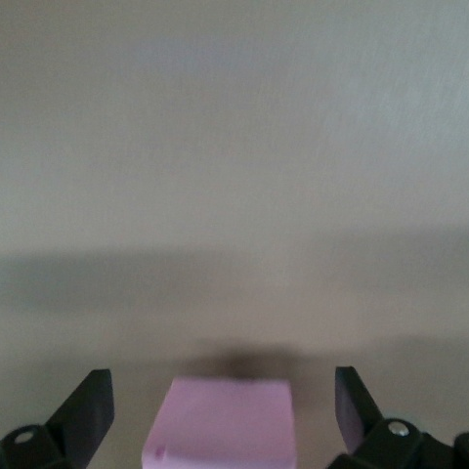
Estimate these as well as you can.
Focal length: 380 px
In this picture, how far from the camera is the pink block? Maybe 16.6 centimetres.
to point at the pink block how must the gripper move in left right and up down Shift it 0.1 centimetres to the left and 2.2 centimetres down.
